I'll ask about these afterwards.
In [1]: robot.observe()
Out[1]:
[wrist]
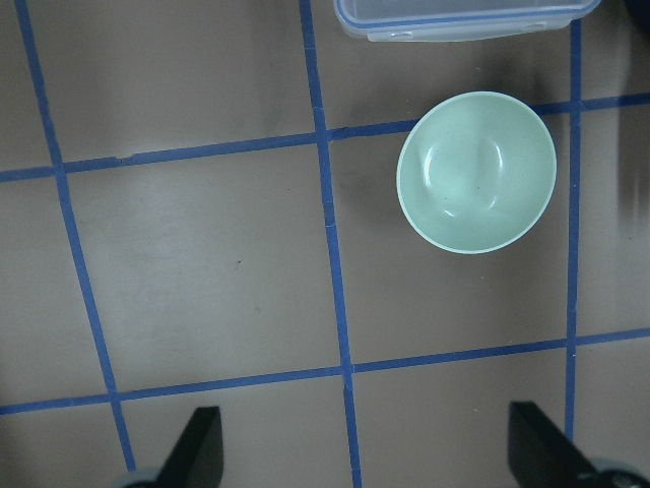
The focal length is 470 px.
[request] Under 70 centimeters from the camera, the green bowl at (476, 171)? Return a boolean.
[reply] True
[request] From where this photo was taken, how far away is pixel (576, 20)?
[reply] 41.9 centimeters
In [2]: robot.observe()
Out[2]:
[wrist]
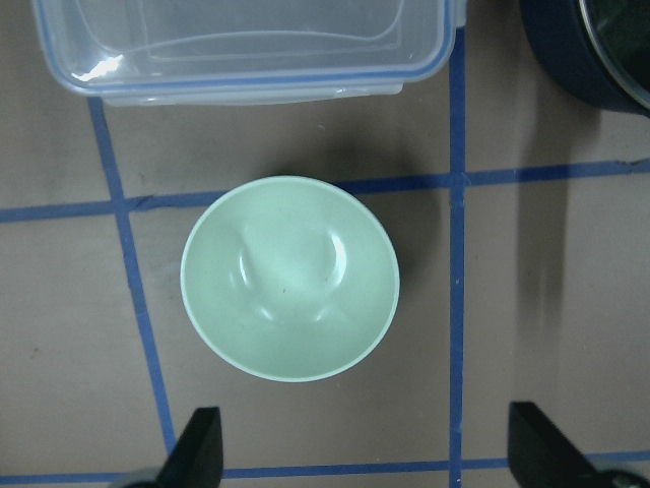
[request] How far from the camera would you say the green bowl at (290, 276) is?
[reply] 34.3 centimeters
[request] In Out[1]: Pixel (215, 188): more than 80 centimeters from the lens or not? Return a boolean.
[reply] False
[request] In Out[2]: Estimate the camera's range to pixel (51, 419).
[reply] 39.3 centimeters
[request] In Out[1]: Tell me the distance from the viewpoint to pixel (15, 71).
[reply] 41.4 centimeters
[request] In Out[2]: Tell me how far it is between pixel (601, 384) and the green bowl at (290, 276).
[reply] 25.4 centimeters
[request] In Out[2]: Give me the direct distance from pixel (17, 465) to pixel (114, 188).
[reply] 27.4 centimeters
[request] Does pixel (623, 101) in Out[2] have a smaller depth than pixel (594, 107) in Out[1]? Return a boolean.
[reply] True
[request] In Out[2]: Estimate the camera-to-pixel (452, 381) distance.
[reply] 36.8 centimeters
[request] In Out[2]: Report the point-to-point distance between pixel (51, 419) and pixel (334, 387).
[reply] 24.0 centimeters
